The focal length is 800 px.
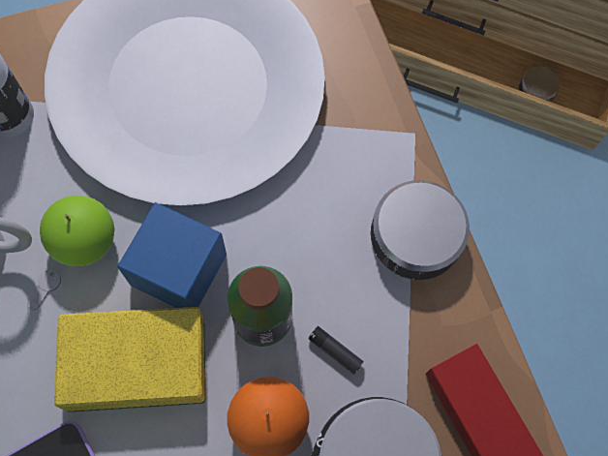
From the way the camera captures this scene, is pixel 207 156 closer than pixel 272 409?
No

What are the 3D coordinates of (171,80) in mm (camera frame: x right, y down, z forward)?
(-126, -140, 771)

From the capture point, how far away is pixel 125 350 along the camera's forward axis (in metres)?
0.652

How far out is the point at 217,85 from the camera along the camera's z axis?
771 mm

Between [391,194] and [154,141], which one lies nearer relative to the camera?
[391,194]

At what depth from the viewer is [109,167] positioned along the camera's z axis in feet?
2.390

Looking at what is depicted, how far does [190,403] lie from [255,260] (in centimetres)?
13.5

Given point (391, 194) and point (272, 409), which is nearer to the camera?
point (272, 409)

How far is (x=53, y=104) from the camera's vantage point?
0.744 metres

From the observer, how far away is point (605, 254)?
5.438 ft

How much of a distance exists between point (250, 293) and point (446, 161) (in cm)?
118.7

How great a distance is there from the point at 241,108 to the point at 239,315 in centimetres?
22.8

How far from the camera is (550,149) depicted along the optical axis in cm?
173.4

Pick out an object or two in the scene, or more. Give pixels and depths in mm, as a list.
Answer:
- block (173, 258): 653 mm
- sponge (130, 359): 650 mm
- battery (336, 349): 679 mm

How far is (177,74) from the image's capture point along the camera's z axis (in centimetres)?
77.4

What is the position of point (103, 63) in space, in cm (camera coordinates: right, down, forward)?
(-19.0, -15.6, 77.3)

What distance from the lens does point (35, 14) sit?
0.798m

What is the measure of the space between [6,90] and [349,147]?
30.5 cm
